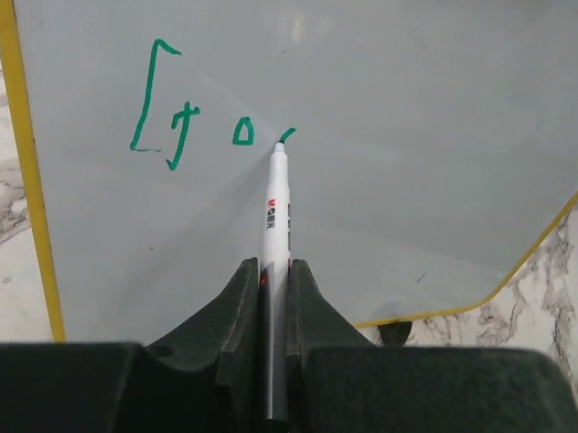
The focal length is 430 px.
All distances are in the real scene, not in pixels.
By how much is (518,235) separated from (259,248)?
20.9 centimetres

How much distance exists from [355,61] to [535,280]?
1.287 feet

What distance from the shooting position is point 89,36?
14.5 centimetres

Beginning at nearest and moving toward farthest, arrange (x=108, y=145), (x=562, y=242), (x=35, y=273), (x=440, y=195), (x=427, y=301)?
(x=108, y=145)
(x=440, y=195)
(x=35, y=273)
(x=427, y=301)
(x=562, y=242)

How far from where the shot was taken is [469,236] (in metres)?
0.302

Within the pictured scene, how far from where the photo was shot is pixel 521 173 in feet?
0.887

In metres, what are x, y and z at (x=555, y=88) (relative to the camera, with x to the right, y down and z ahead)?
(0.144, -0.069, 0.228)

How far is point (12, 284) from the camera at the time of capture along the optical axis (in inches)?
11.77

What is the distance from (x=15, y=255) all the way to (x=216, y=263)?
169 millimetres

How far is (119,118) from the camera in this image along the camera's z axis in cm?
16.7

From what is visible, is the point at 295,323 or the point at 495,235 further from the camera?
the point at 495,235

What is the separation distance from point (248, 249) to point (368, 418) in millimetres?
212

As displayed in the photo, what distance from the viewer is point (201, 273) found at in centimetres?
24.2

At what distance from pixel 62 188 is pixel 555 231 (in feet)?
1.743

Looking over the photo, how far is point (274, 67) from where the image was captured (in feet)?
0.566

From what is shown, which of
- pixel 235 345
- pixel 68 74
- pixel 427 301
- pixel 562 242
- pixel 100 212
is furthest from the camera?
pixel 562 242

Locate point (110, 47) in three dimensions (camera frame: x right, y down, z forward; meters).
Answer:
(-0.062, -0.058, 0.149)

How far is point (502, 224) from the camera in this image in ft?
1.004

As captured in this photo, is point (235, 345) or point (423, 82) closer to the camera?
point (235, 345)

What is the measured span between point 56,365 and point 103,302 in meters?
0.219

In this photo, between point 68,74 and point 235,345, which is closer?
point 235,345

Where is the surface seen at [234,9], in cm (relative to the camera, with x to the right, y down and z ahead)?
(-1.9, -7.4, 15.3)

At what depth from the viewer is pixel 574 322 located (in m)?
0.450
